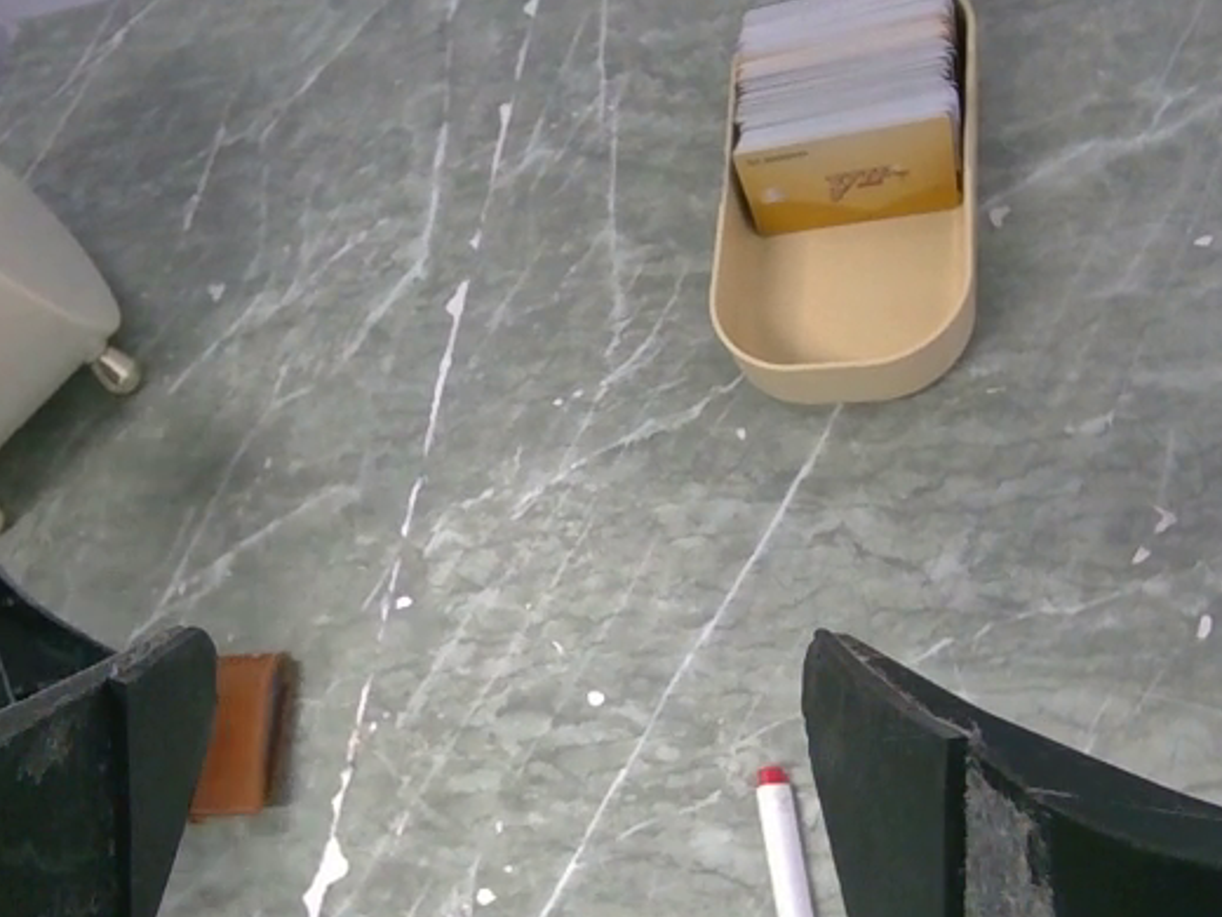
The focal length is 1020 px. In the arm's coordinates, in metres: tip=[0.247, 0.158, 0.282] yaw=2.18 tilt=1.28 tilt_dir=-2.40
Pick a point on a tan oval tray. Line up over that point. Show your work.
Tan oval tray: pixel (847, 297)
Where the gripper would land: (833, 828)
Offset right in the picture ≈ 0.030 m
Offset up in the picture ≈ 0.219 m
Picture right, in the arm's axes = (cos(yaw), sin(yaw)) = (cos(2.18), sin(2.18)) = (-0.572, 0.820)
Picture up, in the arm's axes = (-sin(yaw), cos(yaw)) = (-0.820, -0.572)
Move = offset right × picture right + offset up × picture up = 0.030 × (-0.572, 0.820) + 0.219 × (-0.820, -0.572) = (-0.197, -0.101) m
Goal = tip + move = (0.247, 0.158) + (-0.197, -0.101) = (0.050, 0.057) m
Length of the move = √((-0.197)² + (-0.101)²) = 0.221 m
Lined up before moving (within 0.02 m)? 0.221 ≥ 0.02, so no
